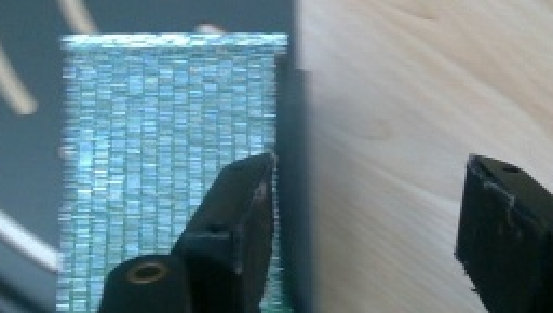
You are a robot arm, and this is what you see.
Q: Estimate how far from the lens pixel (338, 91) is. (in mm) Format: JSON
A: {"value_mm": 218}
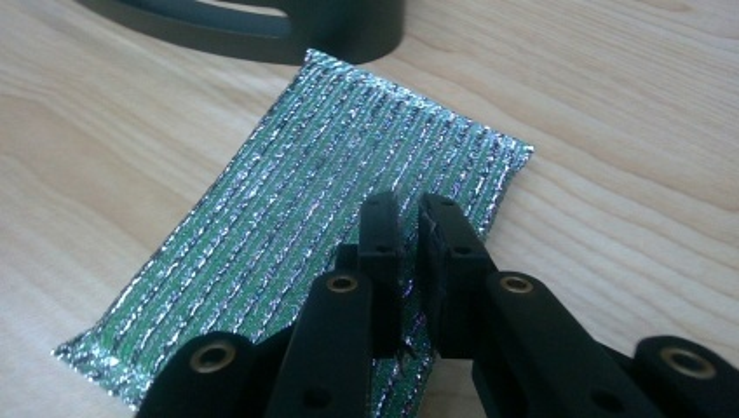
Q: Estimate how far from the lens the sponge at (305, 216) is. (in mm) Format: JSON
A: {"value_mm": 113}
